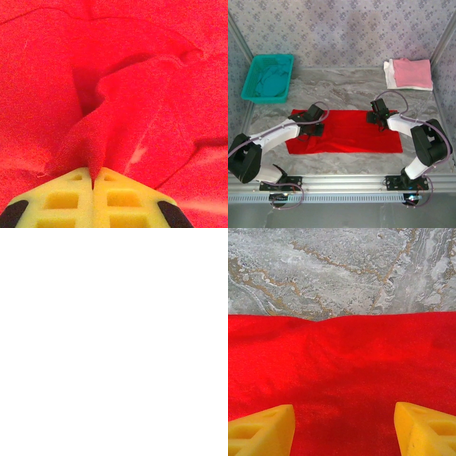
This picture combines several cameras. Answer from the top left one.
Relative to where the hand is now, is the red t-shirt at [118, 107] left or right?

I'd say right.

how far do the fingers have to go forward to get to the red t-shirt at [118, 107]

5 centimeters or so.

